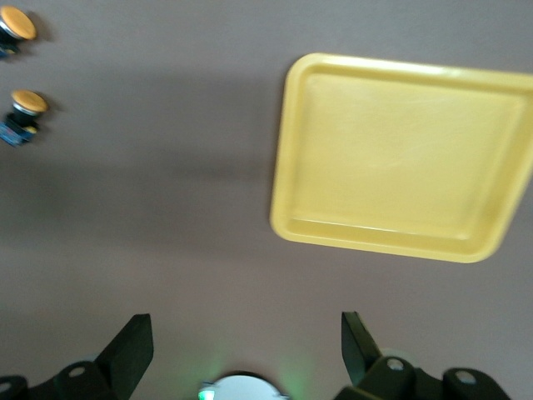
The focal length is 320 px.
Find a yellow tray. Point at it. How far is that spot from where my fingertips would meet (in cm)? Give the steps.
Where the fingertips would meet: pixel (247, 318), depth ≈ 16.4 cm
Yellow tray: pixel (405, 158), depth ≈ 45.4 cm
Ahead = object depth - fingertip depth = 45.4 - 16.4 = 29.0 cm
Right of the fingertips ≈ 20.5 cm
Down from the fingertips ≈ -12.0 cm
Distance = √(ahead² + right² + down²) = √(29.0² + 20.5² + (-12.0)²) = 37.5 cm
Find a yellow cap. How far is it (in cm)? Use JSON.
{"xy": [15, 20], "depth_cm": 40.0}
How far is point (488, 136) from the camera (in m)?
0.432
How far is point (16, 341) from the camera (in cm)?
68.0
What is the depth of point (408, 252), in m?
0.482
